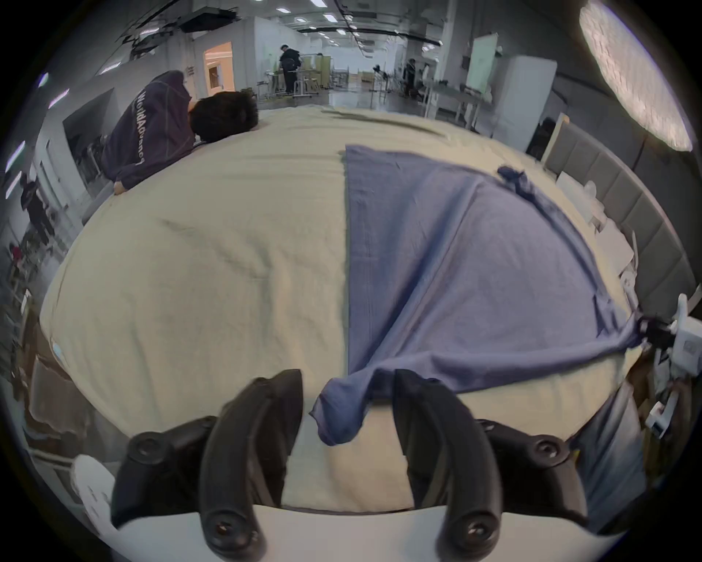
1. Who is nearer to the camera, the spot at (466, 285) or the spot at (207, 215)? Reply in plain English.
The spot at (466, 285) is the nearer one.
2. Is it the case that the spot at (253, 192) is closer to the camera than the spot at (503, 195)? (Y/N)
Y
3. What's the straight distance from the spot at (253, 192) over to the spot at (503, 195), in cm? Reply in plain English.
About 48.4 centimeters.
4. How far from the camera would you say the spot at (281, 337) is, in cm? Reply in plain English.
Around 15.8 centimeters.
5. how far away is the spot at (482, 412) from the camera in this shot
Give it in cm. Reply in plain English.
Around 13.7 centimeters.
6. Straight-line distance, the spot at (482, 412) to the spot at (262, 272), in cm? Reply in plain English.
About 24.4 centimeters, straight-line.
